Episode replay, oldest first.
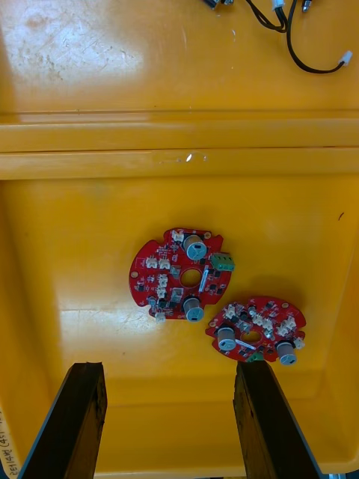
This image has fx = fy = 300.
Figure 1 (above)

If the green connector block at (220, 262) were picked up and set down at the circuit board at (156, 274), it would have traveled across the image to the left.
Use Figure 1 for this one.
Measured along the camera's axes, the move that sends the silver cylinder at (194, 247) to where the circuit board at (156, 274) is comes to 3.0 centimetres to the left, 2.5 centimetres down and 2.3 centimetres forward.
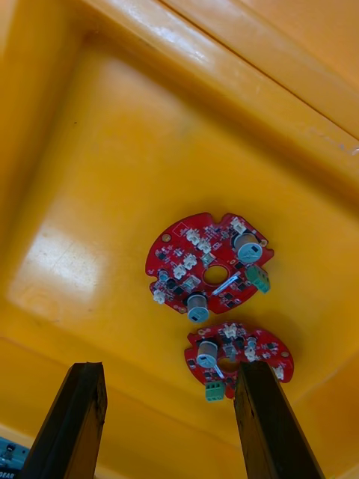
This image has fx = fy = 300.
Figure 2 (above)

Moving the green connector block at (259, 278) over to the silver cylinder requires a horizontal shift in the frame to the left.
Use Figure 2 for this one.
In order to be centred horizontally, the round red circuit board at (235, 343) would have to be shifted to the left.
